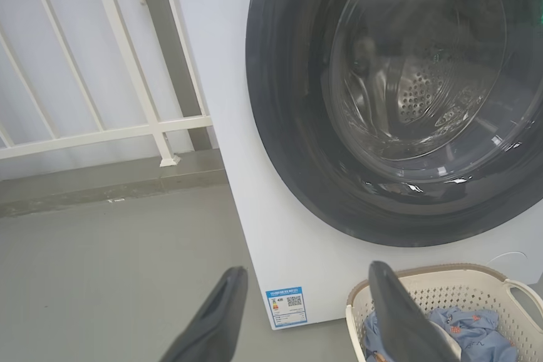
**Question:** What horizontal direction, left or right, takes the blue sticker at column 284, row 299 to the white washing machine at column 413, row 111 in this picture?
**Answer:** right

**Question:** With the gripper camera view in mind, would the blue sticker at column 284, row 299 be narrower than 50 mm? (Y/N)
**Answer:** N

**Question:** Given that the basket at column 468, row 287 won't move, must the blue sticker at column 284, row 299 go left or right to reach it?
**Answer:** right

